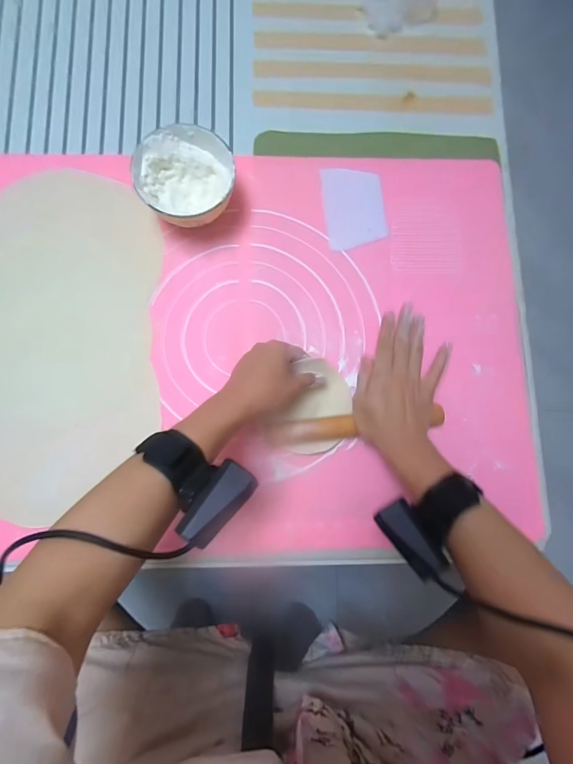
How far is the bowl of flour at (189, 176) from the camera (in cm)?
44.7
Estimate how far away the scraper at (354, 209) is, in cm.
47.9
